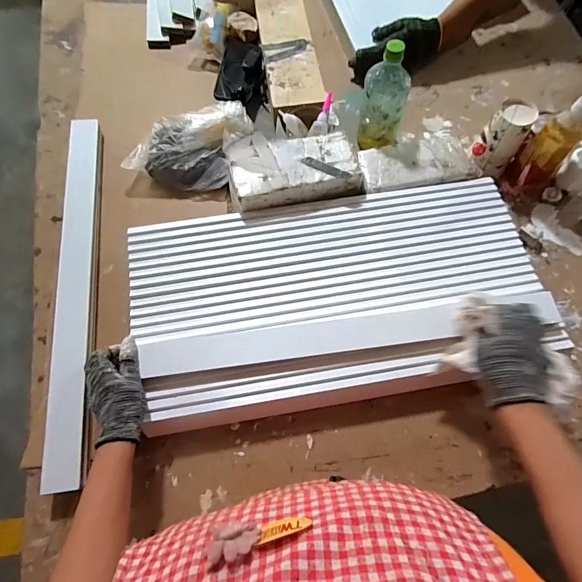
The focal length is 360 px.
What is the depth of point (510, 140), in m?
0.641
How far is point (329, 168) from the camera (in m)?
0.626
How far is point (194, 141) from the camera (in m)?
0.676
